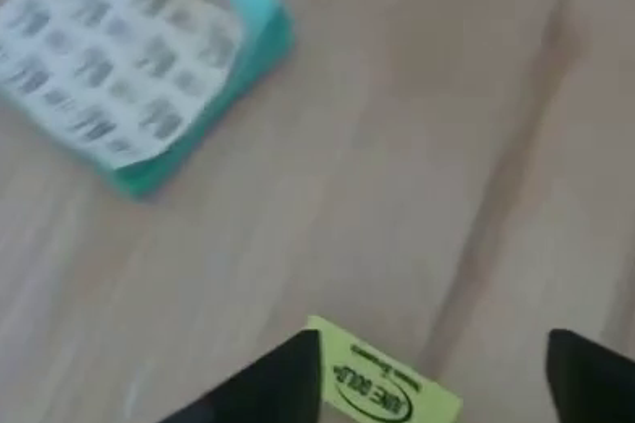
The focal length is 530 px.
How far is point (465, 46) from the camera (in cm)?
18.0
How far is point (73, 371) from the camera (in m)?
0.152
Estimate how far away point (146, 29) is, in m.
0.165
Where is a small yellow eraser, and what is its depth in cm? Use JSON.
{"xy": [397, 404], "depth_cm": 14.5}
